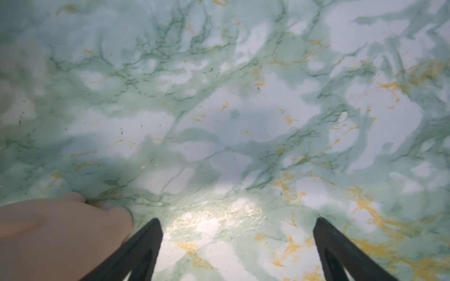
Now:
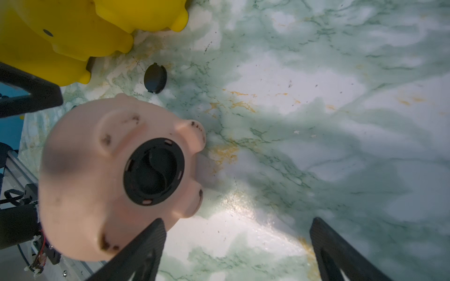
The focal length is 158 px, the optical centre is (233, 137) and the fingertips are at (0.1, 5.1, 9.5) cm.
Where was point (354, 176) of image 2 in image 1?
[191, 180]
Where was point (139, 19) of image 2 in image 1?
out of view
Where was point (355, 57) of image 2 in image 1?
[159, 97]
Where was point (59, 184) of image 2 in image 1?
out of view
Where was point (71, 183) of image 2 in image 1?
out of view
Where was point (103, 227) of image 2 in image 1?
out of view
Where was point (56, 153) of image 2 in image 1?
out of view
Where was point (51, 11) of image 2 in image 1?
out of view
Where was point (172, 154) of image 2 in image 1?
out of view
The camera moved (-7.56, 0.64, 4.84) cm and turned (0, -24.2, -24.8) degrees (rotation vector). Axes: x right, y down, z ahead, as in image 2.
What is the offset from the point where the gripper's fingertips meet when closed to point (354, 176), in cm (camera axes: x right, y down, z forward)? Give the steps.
In image 1: (191, 180)
Lens distortion: small
Without the rotation = (191, 180) rotated by (0, 24.2, 24.8) degrees = (243, 172)
Disparity in x = 243 − 354 = -111 px
Pixels from centre = 243 − 233 = 10 px
Depth = (focal length × move right − pixels from centre × move ahead) / disparity = (158 × (-7.56) − 10 × 4.84) / (-111) = (-1194.48 − 48.4) / (-111) = -1242.88 / (-111) = 11.2 cm
Right of the camera ≈ 8.6 cm
Down from the camera ≈ 2.6 cm
Offset = (right, down, depth) − fingertips = (8.6, 2.6, 11.2) − (0.1, 5.1, 9.5) = (8.5, -2.5, 1.7) cm
Between the fingers? no
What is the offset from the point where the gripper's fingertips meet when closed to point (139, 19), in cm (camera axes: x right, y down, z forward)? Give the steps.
In image 1: out of view, so can't triangulate
Depth by eye ≈ 15.5 cm
Right of the camera ≈ -9.3 cm
Down from the camera ≈ -10.9 cm
Offset = (right, down, depth) − fingertips = (-9.3, -10.9, 15.5) − (0.1, 5.1, 9.5) = (-9.4, -16.0, 6.0) cm
Between the fingers? no
